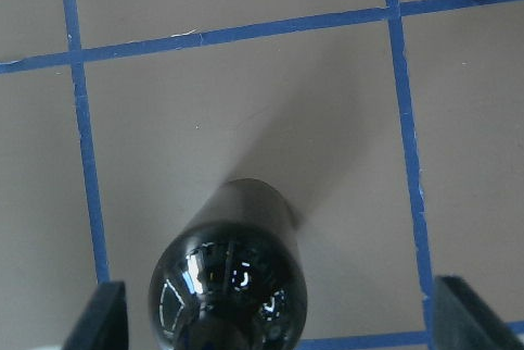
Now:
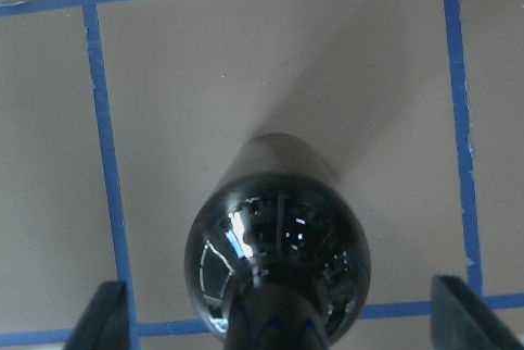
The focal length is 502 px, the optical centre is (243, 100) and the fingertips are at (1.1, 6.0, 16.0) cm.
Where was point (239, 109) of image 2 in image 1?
[212, 156]
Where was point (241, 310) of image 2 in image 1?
[184, 338]
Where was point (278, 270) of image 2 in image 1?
[221, 306]
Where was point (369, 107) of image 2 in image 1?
[328, 154]
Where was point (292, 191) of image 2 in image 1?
[241, 238]
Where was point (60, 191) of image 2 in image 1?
[49, 234]
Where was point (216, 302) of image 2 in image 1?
[172, 336]
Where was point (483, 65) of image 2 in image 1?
[430, 116]
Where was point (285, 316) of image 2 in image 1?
[218, 344]
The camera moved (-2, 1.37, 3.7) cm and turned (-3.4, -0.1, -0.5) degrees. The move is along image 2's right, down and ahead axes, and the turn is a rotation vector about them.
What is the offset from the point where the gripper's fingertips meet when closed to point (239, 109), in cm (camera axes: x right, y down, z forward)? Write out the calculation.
Same point in image 1: (212, 156)
Lens distortion: small
Corrected for the turn = (212, 156) rotated by (3.4, 0.1, 0.5) degrees = (213, 126)
Shift in x = 213 − 239 = -26 px
Pixels from centre = 213 − 243 = -30 px
Depth = (focal length × move right − pixels from centre × move ahead) / shift = (502 × (-2) − (-30) × 3.7) / (-26) = (-1004 − (-111)) / (-26) = -893 / (-26) = 34.3 cm
Right of the camera = (x − centre x) × depth / focal length = (239 − 243) × 34.3 / 502 = -0.3 cm
Down from the camera = (y − centre y) × depth / focal length = (109 − 100) × 34.3 / 502 = 0.6 cm
Offset = (right, down, depth) − fingertips = (-0.3, 0.6, 34.3) − (1.1, 6.0, 16.0) = (-1.4, -5.4, 18.3) cm
Between the fingers? no
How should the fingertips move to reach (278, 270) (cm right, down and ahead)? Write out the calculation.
Same point in image 1: (221, 306)
Lens distortion: small
Corrected for the turn = (221, 306) rotated by (3.4, 0.1, 0.5) degrees = (221, 272)
Shift in x = 221 − 278 = -57 px
Pixels from centre = 221 − 243 = -22 px
Depth = (focal length × move right − pixels from centre × move ahead) / shift = (502 × (-2) − (-22) × 3.7) / (-57) = (-1004 − (-81.4)) / (-57) = -922.6 / (-57) = 16.2 cm
Right of the camera = (x − centre x) × depth / focal length = (278 − 243) × 16.2 / 502 = 1.1 cm
Down from the camera = (y − centre y) × depth / focal length = (270 − 100) × 16.2 / 502 = 5.5 cm
Offset = (right, down, depth) − fingertips = (1.1, 5.5, 16.2) − (1.1, 6.0, 16.0) = (0.0, -0.5, 0.2) cm
Between the fingers? yes
